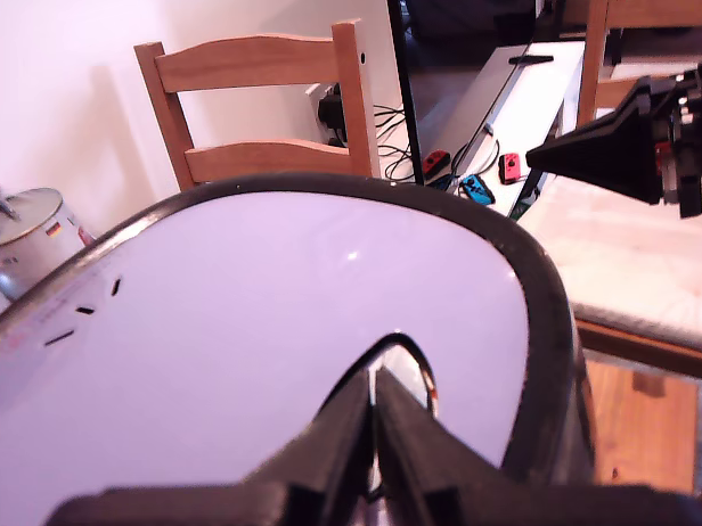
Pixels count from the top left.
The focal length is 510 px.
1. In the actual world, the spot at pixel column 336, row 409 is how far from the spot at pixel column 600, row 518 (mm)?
62
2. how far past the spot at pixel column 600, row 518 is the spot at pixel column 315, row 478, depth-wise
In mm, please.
29
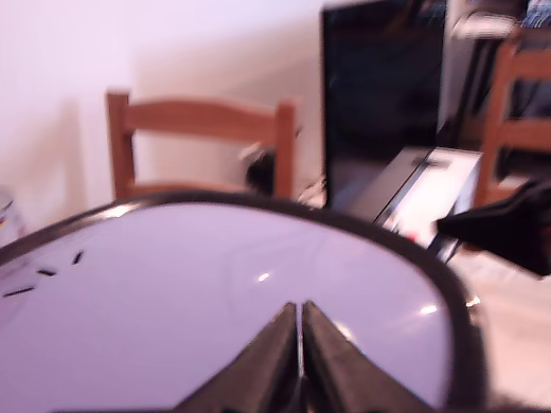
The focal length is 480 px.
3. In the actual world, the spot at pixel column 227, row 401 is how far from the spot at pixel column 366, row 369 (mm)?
28
